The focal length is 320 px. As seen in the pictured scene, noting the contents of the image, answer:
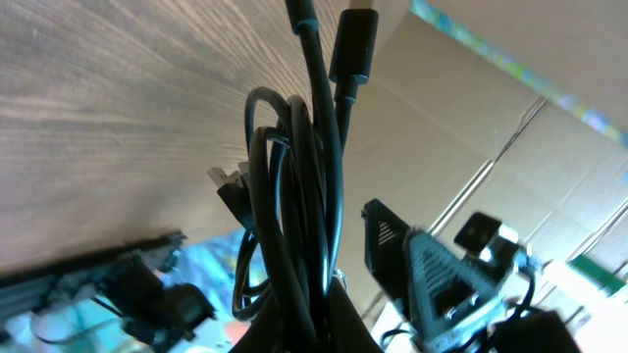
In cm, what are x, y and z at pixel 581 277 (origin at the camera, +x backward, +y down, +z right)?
(-81.2, 26.0, 68.5)

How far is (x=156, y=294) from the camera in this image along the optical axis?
1.376 feet

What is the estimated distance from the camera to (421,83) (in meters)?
0.913

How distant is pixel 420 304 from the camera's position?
0.764ft

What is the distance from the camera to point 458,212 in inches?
34.92

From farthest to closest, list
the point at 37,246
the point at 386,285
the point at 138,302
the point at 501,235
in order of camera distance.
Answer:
1. the point at 138,302
2. the point at 37,246
3. the point at 386,285
4. the point at 501,235

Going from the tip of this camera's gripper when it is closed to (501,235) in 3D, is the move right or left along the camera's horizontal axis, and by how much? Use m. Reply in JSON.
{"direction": "right", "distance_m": 0.170}

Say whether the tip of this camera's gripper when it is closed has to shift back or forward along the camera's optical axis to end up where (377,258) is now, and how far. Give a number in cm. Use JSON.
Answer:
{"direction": "forward", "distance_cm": 23.4}

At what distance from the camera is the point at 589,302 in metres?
0.806

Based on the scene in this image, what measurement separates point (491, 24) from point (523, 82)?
20.6 cm

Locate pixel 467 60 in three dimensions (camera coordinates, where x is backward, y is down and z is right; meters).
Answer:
(-0.885, -0.327, 0.426)

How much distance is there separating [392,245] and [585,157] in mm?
794

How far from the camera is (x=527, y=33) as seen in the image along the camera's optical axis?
2.273ft

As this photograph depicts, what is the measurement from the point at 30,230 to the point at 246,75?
0.309m

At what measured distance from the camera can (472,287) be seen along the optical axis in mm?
236

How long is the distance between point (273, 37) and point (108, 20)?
0.783ft

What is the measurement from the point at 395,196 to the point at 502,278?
650 millimetres

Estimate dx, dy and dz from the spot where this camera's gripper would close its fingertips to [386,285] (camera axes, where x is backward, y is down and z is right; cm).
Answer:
(-21.7, 7.3, 7.1)

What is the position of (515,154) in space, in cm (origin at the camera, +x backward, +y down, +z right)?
(-85.5, -6.1, 54.2)

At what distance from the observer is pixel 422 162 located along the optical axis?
2.982 ft

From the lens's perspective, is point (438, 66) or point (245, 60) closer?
point (245, 60)

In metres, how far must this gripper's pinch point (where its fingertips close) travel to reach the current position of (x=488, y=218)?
0.268

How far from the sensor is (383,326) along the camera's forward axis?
92.7cm

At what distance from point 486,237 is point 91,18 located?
0.377 m

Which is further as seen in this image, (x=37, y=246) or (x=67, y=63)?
(x=37, y=246)

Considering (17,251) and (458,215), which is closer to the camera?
(17,251)

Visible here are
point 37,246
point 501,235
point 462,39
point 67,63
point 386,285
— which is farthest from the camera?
point 462,39
